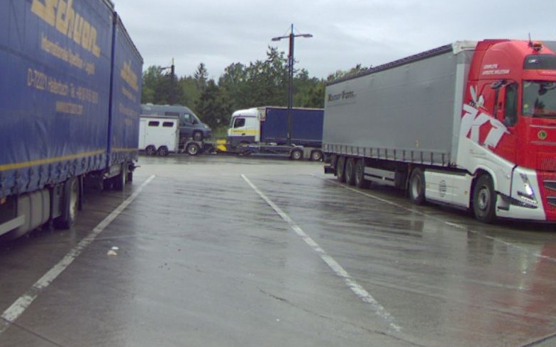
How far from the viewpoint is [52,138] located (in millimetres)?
8566

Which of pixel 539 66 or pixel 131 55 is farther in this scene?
pixel 131 55

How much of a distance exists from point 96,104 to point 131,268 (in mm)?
4882

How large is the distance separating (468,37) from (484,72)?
43.5 inches

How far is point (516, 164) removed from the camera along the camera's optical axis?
15.5 metres

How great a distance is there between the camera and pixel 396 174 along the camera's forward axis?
2227 cm

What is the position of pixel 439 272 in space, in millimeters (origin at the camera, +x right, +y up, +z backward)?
(1948, -1192, -9547)

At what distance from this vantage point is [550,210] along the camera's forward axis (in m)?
15.3

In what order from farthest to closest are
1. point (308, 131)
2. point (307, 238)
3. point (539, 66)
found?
point (308, 131), point (539, 66), point (307, 238)

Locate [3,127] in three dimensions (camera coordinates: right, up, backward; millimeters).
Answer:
(-2652, 436, -6507)

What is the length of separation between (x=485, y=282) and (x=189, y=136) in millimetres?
43326

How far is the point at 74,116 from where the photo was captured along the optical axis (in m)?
10.0

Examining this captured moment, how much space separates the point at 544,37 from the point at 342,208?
5.38 meters

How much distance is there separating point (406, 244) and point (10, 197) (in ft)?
21.0

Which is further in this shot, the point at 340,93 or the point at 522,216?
the point at 340,93

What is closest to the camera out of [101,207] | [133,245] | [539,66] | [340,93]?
[133,245]

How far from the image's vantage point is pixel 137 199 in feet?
52.7

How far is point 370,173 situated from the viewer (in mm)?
25284

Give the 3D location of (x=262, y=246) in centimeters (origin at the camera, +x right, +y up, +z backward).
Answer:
(-25, -103, -1047)

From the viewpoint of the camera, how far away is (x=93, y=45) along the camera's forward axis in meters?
11.3

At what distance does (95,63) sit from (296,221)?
4.86 m

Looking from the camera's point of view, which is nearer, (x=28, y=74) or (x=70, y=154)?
(x=28, y=74)

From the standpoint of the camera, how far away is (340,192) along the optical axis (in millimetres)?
22787
